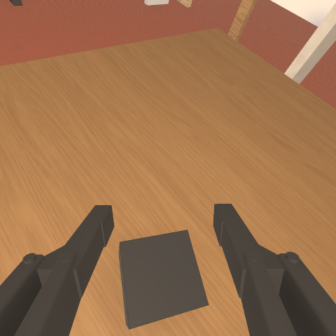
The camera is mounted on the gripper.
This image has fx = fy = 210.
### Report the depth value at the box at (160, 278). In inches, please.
It's about 8.6 in away.

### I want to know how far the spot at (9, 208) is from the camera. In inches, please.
Maybe 11.2 in.

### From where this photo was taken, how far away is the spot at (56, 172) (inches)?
13.0 in or so.

